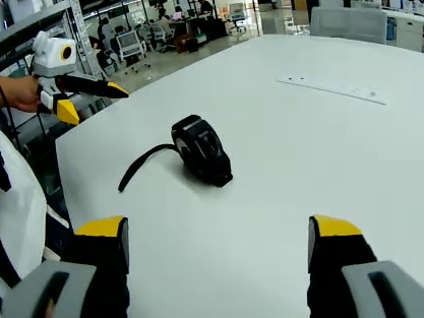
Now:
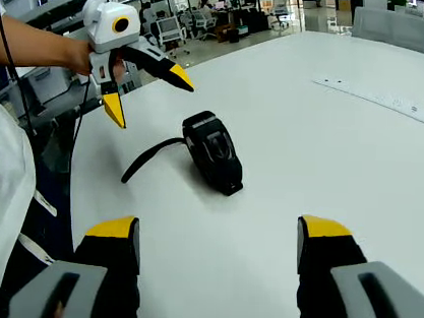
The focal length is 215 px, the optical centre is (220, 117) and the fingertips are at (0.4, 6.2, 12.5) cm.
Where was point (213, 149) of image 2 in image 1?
[204, 146]
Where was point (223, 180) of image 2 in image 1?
[215, 173]
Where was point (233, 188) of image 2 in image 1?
[226, 178]
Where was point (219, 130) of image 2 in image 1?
[207, 129]
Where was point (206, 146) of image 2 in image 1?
[199, 144]
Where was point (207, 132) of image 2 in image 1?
[198, 132]
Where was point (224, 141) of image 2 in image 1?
[213, 139]
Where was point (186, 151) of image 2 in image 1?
[175, 155]
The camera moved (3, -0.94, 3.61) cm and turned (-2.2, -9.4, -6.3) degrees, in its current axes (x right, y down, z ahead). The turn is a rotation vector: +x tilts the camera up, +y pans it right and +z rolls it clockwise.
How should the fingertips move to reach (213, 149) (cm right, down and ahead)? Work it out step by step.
Same point in image 1: (204, 146)
Lens distortion: small
Without the rotation = (204, 146) rotated by (2.2, 9.4, 6.3) degrees = (237, 138)
Disparity in x = 237 - 213 = 24 px
Pixels from centre = 237 - 220 = 17 px
Depth = (focal length * move right - pixels from centre * move ahead) / disparity = (215 * 3 - 17 * 3.61) / 24 = (645 - 61.37) / 24 = 583.63 / 24 = 24.3 cm
Right of the camera = (x - centre x) * depth / focal length = (213 - 220) * 24.3 / 215 = -0.8 cm
Down from the camera = (y - centre y) * depth / focal length = (149 - 117) * 24.3 / 215 = 3.6 cm
Offset = (right, down, depth) - fingertips = (-0.8, 3.6, 24.3) - (0.4, 6.2, 12.5) = (-1.2, -2.6, 11.8) cm
Between the fingers? no
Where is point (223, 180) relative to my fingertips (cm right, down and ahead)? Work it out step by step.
Same point in image 1: (215, 173)
Lens distortion: small
Without the rotation = (215, 173) rotated by (2.2, 9.4, 6.3) degrees = (245, 166)
Disparity in x = 245 - 223 = 22 px
Pixels from centre = 245 - 220 = 25 px
Depth = (focal length * move right - pixels from centre * move ahead) / disparity = (215 * 3 - 25 * 3.61) / 22 = (645 - 90.25) / 22 = 554.75 / 22 = 25.2 cm
Right of the camera: about 0.4 cm
Down from the camera: about 7.6 cm
Offset = (right, down, depth) - fingertips = (0.4, 7.6, 25.2) - (0.4, 6.2, 12.5) = (0.0, 1.4, 12.7) cm
Between the fingers? no
